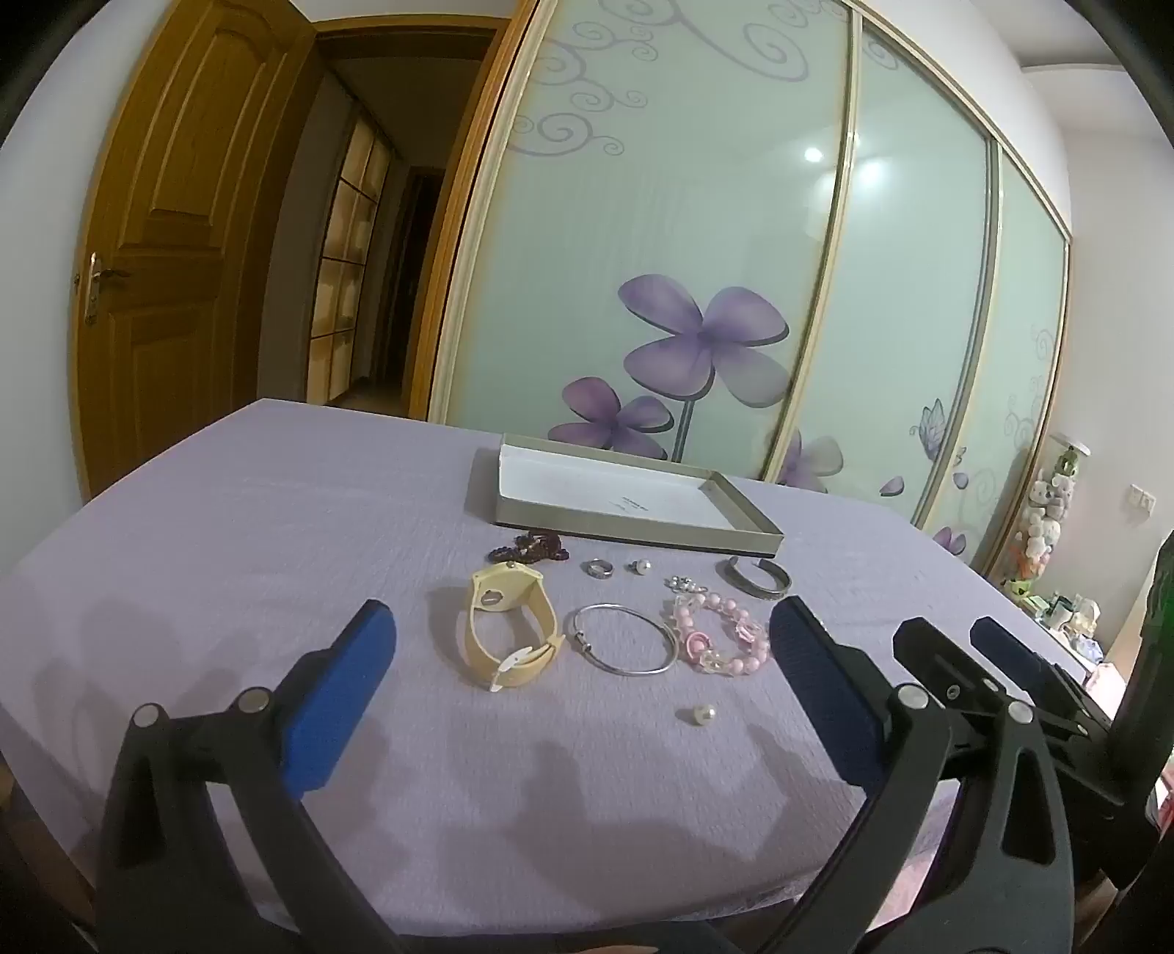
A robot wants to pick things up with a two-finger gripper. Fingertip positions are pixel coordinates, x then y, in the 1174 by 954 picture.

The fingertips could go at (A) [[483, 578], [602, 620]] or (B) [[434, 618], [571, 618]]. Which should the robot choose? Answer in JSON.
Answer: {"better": "B", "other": "slips"}

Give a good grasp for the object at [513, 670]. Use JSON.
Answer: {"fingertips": [[444, 637], [567, 629]]}

